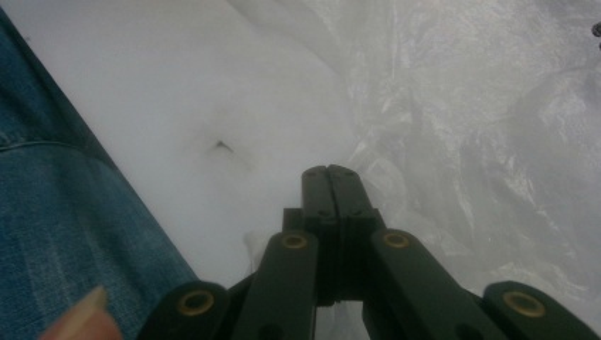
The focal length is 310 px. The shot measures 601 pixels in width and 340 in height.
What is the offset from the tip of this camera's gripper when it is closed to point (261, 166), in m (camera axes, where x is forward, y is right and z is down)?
(0.032, -0.027, -0.008)

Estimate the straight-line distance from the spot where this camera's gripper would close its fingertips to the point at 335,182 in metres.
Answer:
0.015

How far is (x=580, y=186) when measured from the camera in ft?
0.399

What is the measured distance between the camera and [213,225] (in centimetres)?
14.1

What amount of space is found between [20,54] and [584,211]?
1.230ft

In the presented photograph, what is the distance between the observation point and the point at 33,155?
0.216 meters

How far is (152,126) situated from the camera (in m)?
0.160

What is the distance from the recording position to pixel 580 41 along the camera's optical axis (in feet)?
0.439

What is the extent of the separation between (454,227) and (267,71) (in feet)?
0.373

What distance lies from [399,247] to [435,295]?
0.052ft

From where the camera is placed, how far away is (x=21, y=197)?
0.196m

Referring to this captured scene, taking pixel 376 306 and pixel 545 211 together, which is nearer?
pixel 376 306

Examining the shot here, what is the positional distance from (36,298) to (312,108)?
17.9 centimetres

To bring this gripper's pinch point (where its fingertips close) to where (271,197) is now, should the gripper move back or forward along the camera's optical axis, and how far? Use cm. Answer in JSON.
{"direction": "forward", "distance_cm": 2.8}

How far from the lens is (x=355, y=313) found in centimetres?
9.8

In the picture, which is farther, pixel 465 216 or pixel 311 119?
pixel 311 119

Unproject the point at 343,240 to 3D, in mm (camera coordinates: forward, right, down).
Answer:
(80, 11, 18)

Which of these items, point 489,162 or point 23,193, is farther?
point 23,193

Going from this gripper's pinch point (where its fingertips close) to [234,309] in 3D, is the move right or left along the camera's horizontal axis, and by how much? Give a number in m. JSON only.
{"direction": "left", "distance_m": 0.021}

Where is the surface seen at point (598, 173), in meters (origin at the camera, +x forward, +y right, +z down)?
(0.121, 0.118, 0.001)

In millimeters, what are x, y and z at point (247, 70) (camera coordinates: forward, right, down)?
(160, -27, -52)

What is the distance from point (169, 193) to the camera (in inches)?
5.83

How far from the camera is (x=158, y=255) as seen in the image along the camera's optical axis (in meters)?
0.197

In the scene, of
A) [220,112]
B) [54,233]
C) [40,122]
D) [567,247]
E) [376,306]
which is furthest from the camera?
[40,122]

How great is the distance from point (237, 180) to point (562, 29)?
161mm

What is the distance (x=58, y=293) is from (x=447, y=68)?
0.235 m

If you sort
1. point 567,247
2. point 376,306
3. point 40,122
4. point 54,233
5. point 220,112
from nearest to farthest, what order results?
1. point 376,306
2. point 567,247
3. point 220,112
4. point 54,233
5. point 40,122
